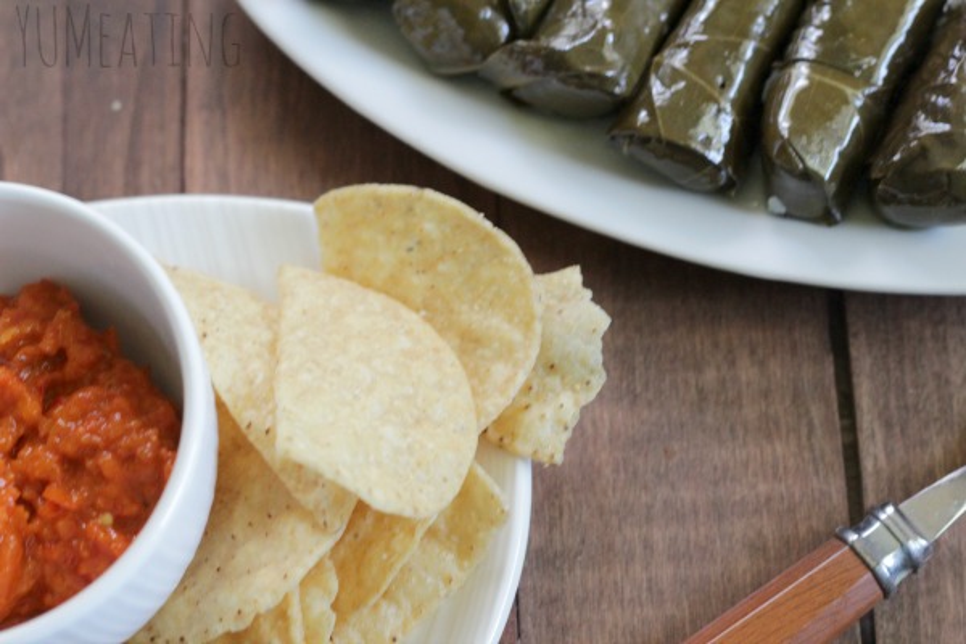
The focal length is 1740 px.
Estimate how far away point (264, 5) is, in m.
0.504
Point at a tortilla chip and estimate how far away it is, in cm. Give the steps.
Pixel: (253, 380)
Edge pixels: (192, 271), (334, 532)
Apparent size = √((334 − 192)² + (532 − 271)²) = 297 px
Real size ≈ 6.9 cm
Distance from the camera = focal length × real size ÷ apparent size = 1740 × 6.9 ÷ 297 = 40.4 cm
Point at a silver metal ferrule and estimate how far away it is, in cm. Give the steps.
Pixel: (887, 546)
Edge pixels: (862, 520), (916, 570)
Apparent size = √((916 − 862)² + (570 − 520)²) = 74 px
Real size ≈ 1.9 cm
Distance from the camera = focal length × real size ÷ apparent size = 1740 × 1.9 ÷ 74 = 44.7 cm
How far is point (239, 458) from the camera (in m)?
0.408
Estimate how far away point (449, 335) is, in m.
0.427
